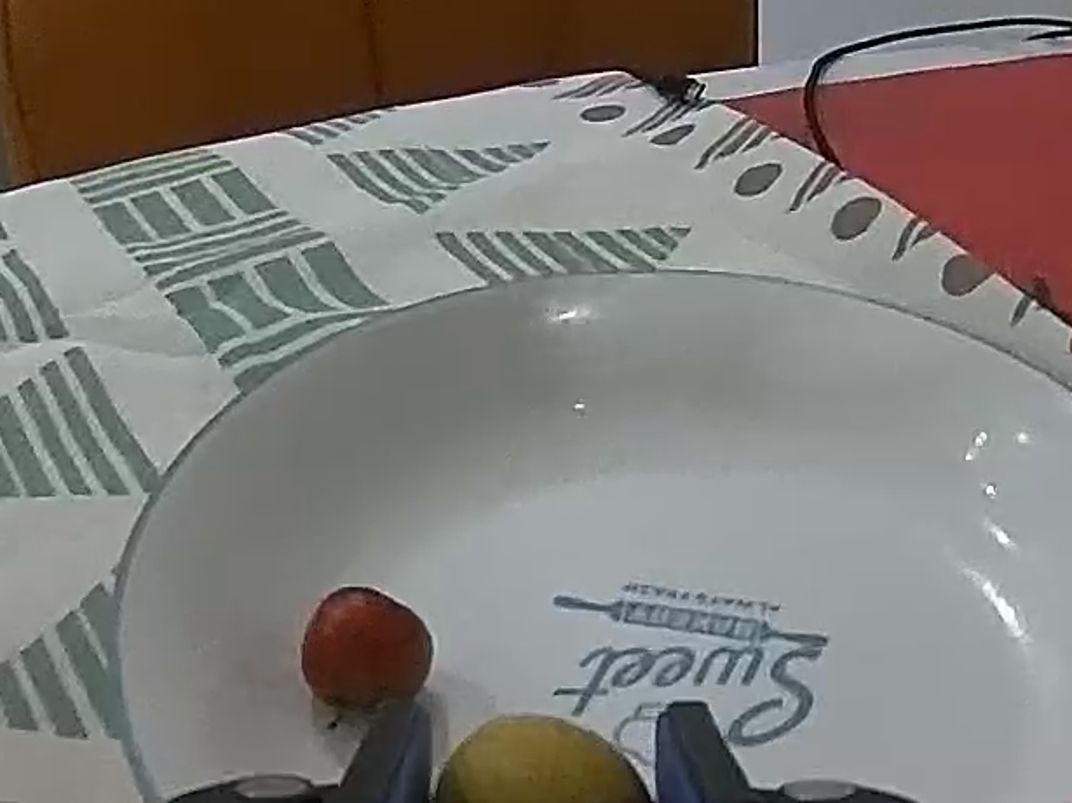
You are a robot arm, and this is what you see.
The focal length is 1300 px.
**Question:** Is the red fruit @ column 363, row 648 skinnier than 1 centimetre?
**Answer:** No

**Question:** Which side of the image would the red fruit @ column 363, row 648 move toward on its way to the plate @ column 818, row 514, the left or the right?
**Answer:** Right

**Question:** Should the plate @ column 818, row 514 go down or up in the frame in order to reach the red fruit @ column 363, row 648?
**Answer:** Down

